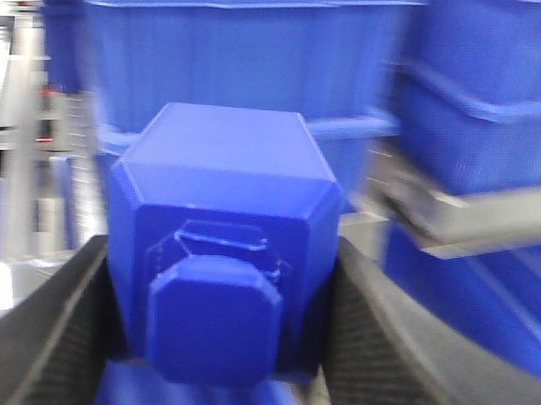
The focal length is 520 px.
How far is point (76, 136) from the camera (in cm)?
91.4
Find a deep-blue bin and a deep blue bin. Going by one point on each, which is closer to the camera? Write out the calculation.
Deep-blue bin: at (476, 145), depth ≈ 71.2 cm
Deep blue bin: at (516, 286), depth ≈ 113.9 cm
Comparison: 71.2 < 113.9
Answer: deep-blue bin
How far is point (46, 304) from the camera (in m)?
0.089
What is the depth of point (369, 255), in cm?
77.0
